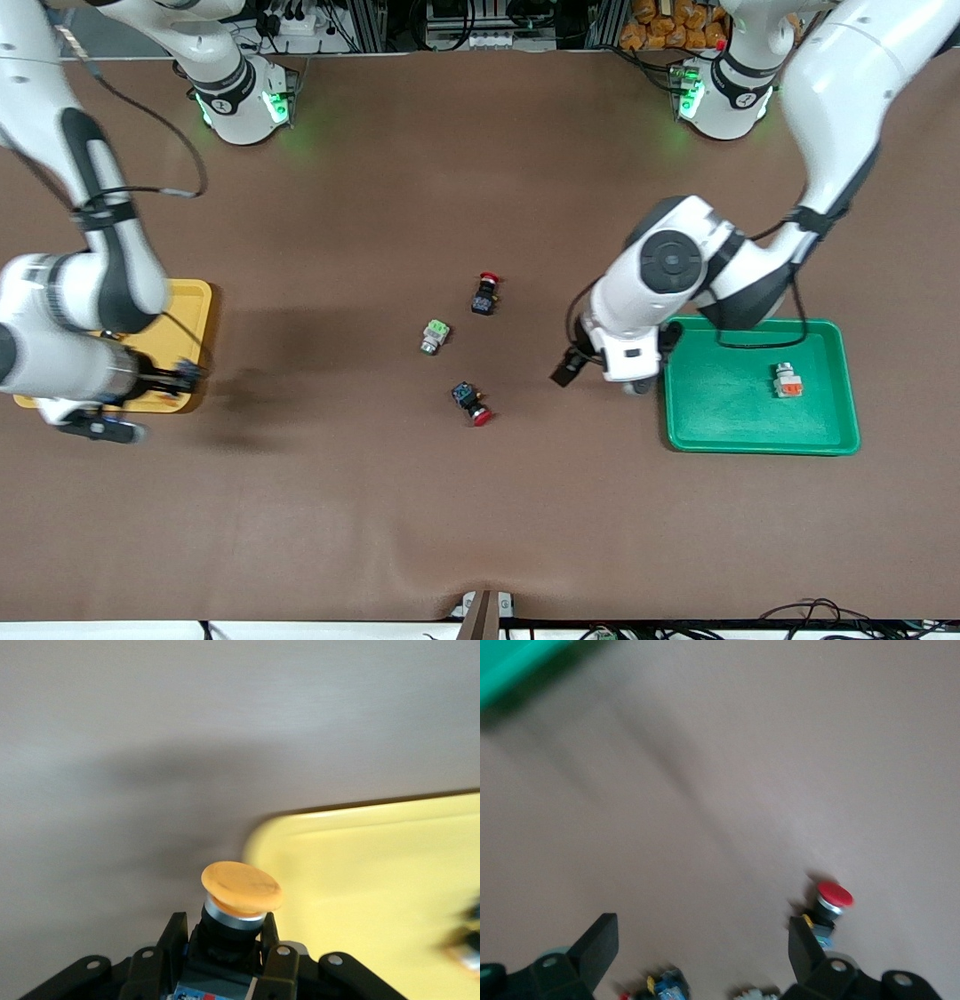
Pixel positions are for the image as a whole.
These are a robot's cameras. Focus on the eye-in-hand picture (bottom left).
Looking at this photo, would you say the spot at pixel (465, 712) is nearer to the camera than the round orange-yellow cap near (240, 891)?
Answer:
No
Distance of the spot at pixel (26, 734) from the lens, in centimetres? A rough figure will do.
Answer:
Depth: 23 centimetres.
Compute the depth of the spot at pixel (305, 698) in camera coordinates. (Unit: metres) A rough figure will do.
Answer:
It's 0.21 metres away.
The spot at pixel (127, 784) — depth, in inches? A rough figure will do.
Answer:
Somewhere near 9 inches.
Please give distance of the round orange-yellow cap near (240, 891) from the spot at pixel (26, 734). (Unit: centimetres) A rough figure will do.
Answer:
Approximately 22 centimetres.
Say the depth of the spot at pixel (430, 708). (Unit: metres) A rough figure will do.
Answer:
Its depth is about 0.21 metres.
